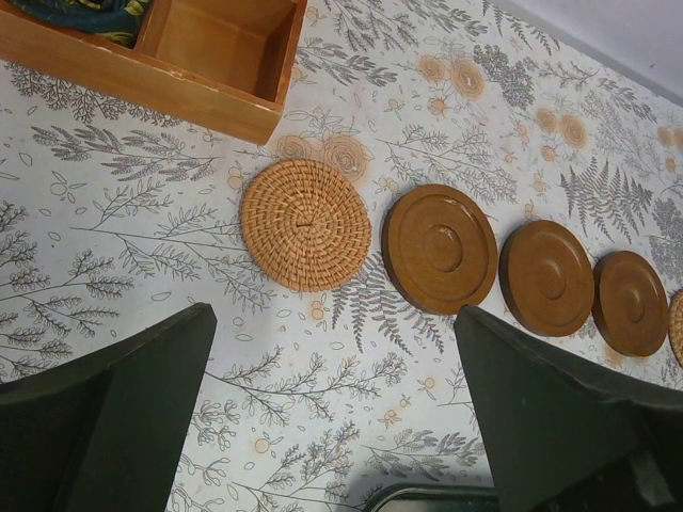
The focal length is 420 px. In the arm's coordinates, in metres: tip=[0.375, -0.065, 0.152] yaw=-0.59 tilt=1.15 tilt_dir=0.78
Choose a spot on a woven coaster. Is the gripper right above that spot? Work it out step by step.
Woven coaster: pixel (302, 216)
Going straight down, the gripper lands at: (250, 335)
Error right in the picture ≈ 0.031 m
Error up in the picture ≈ 0.085 m
Picture right, in the arm's axes = (cos(yaw), sin(yaw)) = (cos(-0.59), sin(-0.59)) = (0.831, -0.556)
Picture up, in the arm's axes = (-sin(yaw), cos(yaw)) = (0.556, 0.831)
Move = error right × picture right + error up × picture up = 0.031 × (0.831, -0.556) + 0.085 × (0.556, 0.831) = (0.073, 0.053) m
Goal = tip + move = (0.375, -0.065) + (0.073, 0.053) = (0.448, -0.012) m
Distance to move = √(0.073² + 0.053²) = 0.090 m
Lined up (within 0.02 m)? 0.090 ≥ 0.02, so no
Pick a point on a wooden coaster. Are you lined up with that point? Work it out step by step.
Wooden coaster: pixel (440, 253)
Going straight down, the gripper lands at: (250, 335)
Error right in the picture ≈ 0.150 m
Error up in the picture ≈ 0.070 m
Picture right, in the arm's axes = (cos(yaw), sin(yaw)) = (cos(-0.59), sin(-0.59)) = (0.831, -0.556)
Picture up, in the arm's axes = (-sin(yaw), cos(yaw)) = (0.556, 0.831)
Move = error right × picture right + error up × picture up = 0.150 × (0.831, -0.556) + 0.070 × (0.556, 0.831) = (0.164, -0.025) m
Goal = tip + move = (0.375, -0.065) + (0.164, -0.025) = (0.539, -0.090) m
Distance to move = √(0.164² + (-0.025)²) = 0.166 m
Lined up (within 0.02 m)? 0.166 ≥ 0.02, so no
